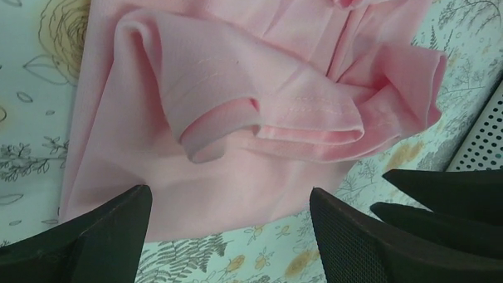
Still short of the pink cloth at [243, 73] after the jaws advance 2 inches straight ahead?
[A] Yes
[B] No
[B]
